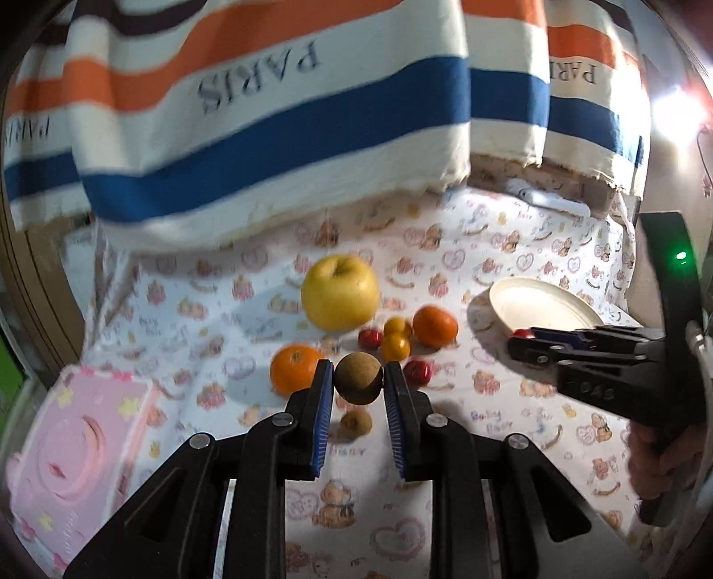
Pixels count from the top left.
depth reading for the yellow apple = 27cm.
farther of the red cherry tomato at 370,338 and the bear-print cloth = The bear-print cloth.
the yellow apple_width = 8cm.
